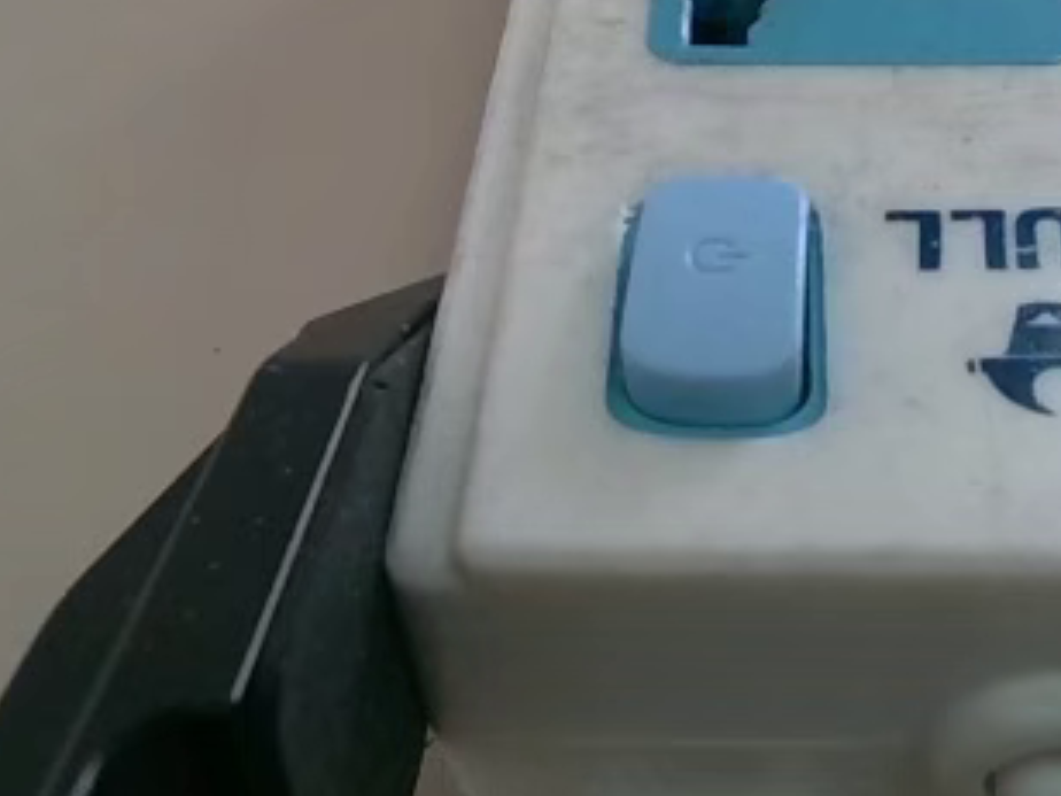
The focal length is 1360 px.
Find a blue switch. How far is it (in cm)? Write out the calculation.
Position in the image: (714, 304)
Edges: (621, 303), (807, 303)
Apparent size = 807 − 621 = 186 px
Real size ≈ 1.1 cm
Depth = focal length × real size ÷ apparent size = 1360 × 1.1 ÷ 186 = 8.0 cm
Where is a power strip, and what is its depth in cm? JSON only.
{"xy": [890, 449], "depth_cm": 7.6}
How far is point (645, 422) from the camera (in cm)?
7.6
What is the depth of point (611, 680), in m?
0.08
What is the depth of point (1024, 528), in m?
0.07
